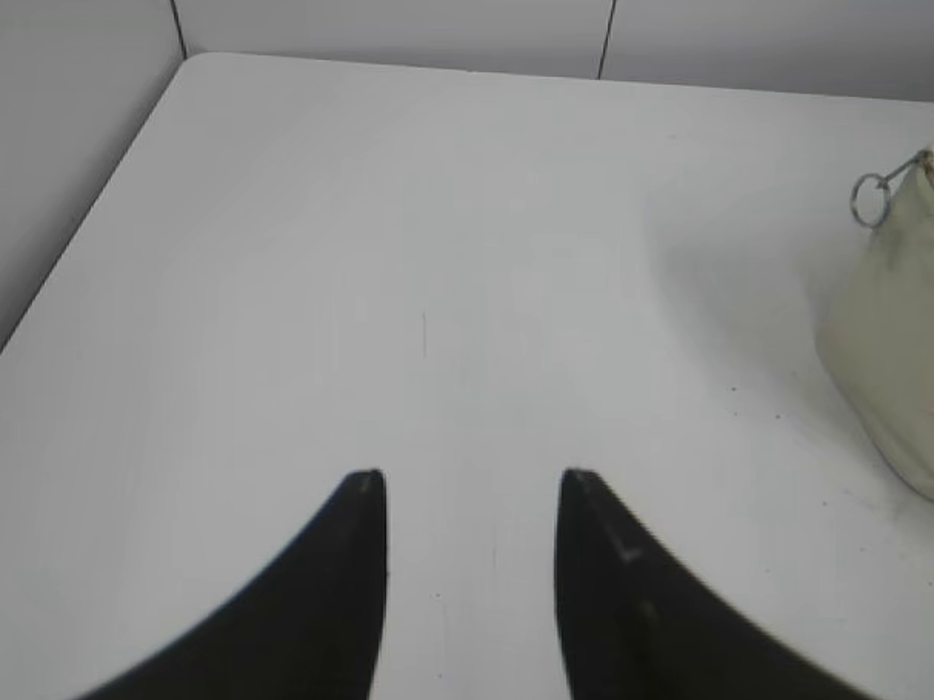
The gripper needs to line up with the bag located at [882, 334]; what side-to-side move does that take? (Unit: inches)
9.1 inches to the right
How far in the gripper's pointing direction does the bag lie beyond the fingertips? (Unit: inches)
11.5 inches
